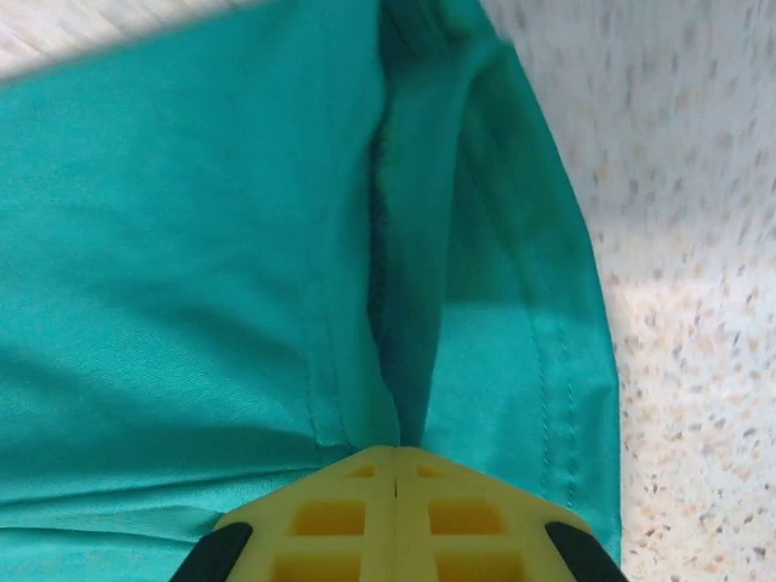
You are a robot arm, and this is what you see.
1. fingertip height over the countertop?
4.4 centimeters
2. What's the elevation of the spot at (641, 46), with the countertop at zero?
0.0 centimeters
